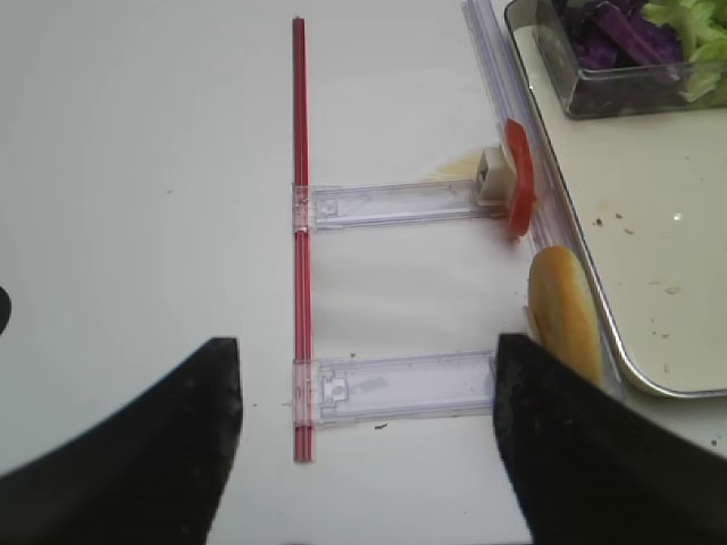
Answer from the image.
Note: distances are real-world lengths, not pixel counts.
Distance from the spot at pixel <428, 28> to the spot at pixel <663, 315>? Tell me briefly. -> About 322 mm apart.
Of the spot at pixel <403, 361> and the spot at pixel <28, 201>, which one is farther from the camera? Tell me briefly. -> The spot at pixel <28, 201>, I'd say.
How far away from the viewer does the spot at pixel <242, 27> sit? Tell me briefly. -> Close to 529 mm.
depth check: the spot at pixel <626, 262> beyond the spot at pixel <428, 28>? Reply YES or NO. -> NO
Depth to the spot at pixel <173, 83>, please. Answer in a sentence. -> The spot at pixel <173, 83> sits about 489 mm away.
